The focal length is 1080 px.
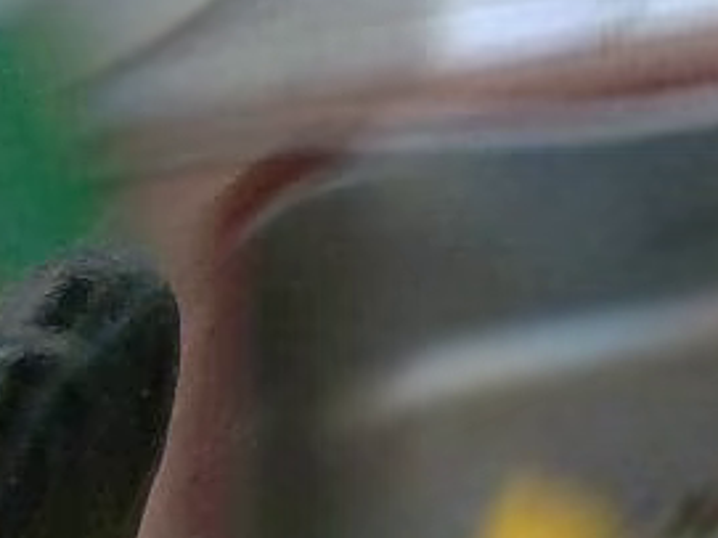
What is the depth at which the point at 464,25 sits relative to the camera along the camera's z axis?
1.941 feet

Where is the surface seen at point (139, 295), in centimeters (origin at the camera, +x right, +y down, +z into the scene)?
(-1.9, 0.2, 9.4)

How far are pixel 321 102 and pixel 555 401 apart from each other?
0.209m

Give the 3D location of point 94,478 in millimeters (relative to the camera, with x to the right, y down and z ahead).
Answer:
(-20, 16, 83)

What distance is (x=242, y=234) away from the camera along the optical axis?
49.7cm

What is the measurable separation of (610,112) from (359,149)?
0.128 metres

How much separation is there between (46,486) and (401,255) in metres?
0.486

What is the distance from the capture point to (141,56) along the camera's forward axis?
58.2 cm

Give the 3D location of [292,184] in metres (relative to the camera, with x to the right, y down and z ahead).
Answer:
(-0.032, -0.042, 0.526)

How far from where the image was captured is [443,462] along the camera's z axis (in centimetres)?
55.8

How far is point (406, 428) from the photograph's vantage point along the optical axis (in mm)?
570

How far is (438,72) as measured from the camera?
0.603 metres

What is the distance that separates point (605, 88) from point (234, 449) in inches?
11.54

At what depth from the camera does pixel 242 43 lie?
58.6 cm

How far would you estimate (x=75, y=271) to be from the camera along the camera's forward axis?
3.66 inches

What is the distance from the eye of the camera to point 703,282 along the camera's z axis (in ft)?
1.920

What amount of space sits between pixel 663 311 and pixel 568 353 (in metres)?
0.059
